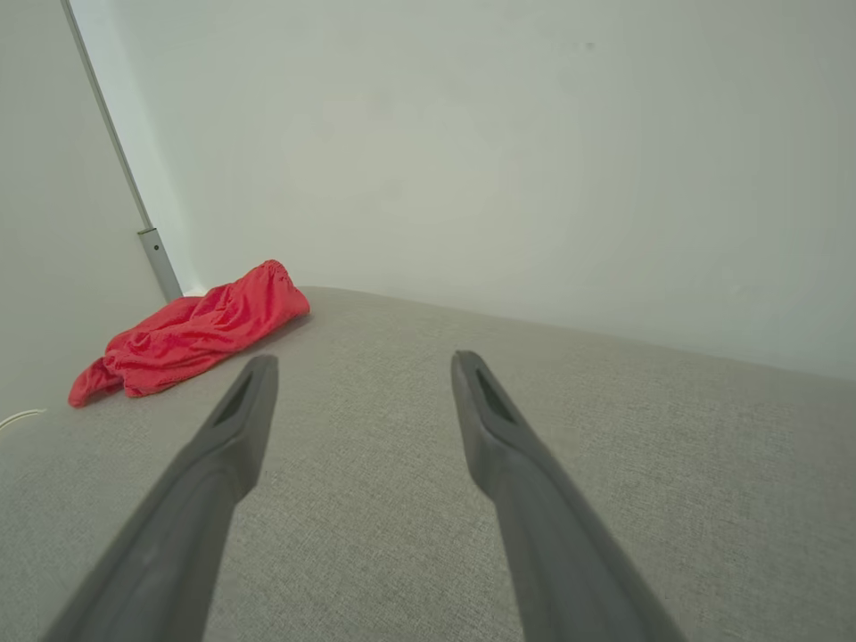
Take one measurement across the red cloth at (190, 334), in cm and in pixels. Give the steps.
Actual size: about 26.0 cm
Opposite edges: (69, 403), (289, 279)
Size in the image = sqrt((289 - 69)^2 + (403 - 279)^2) = 253 px
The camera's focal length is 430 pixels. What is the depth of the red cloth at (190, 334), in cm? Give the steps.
Depth = focal length * actual size / size in the image = 430 * 26.0 / 253 = 44.2 cm
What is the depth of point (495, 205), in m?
0.579
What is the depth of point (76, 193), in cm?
93.3
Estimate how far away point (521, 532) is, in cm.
7.0
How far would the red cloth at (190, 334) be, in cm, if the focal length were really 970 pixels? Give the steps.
Depth = focal length * actual size / size in the image = 970 * 26.0 / 253 = 99.7 cm
